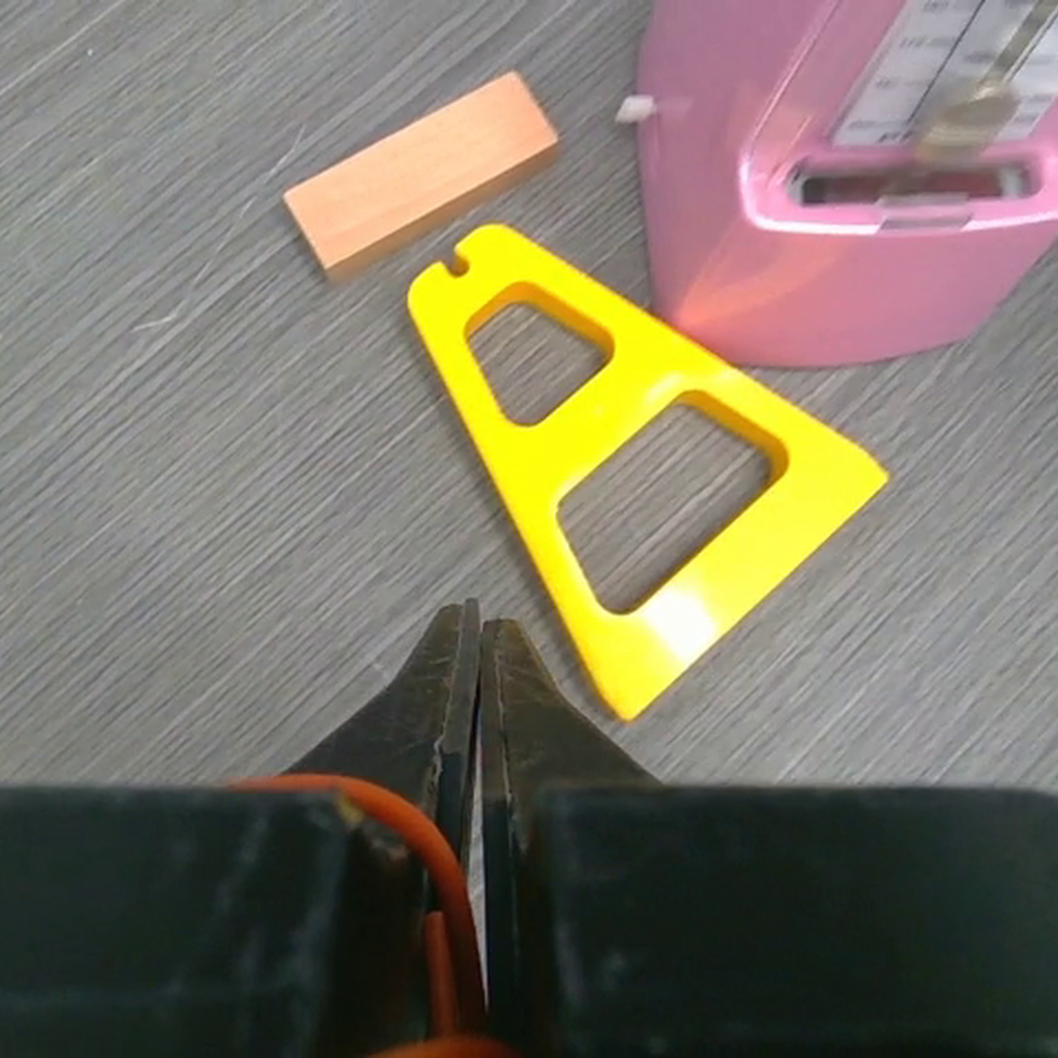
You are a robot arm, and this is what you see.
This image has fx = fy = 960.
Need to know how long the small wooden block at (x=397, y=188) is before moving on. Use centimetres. About 7.6 centimeters.
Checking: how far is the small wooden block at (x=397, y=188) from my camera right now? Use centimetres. About 26.2 centimeters.
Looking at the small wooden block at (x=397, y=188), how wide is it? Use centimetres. About 2.8 centimeters.
